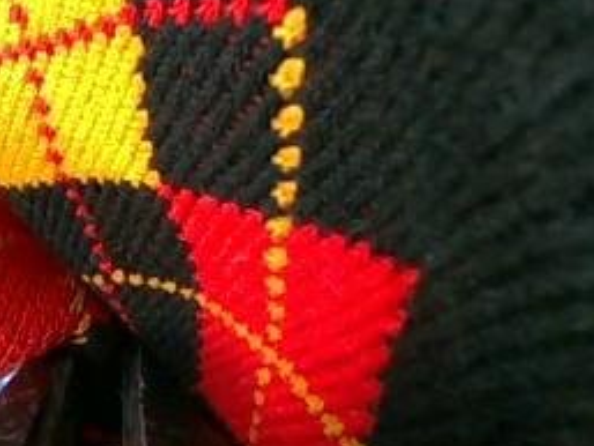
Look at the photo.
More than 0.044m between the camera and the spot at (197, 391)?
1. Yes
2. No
1
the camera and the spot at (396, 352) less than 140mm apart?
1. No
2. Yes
2
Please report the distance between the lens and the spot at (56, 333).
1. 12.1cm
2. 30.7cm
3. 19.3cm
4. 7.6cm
1
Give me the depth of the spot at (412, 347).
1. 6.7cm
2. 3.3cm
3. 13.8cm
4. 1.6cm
1
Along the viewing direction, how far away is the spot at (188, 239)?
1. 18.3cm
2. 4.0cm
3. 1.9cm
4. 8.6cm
4
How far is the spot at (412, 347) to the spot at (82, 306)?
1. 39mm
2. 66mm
2
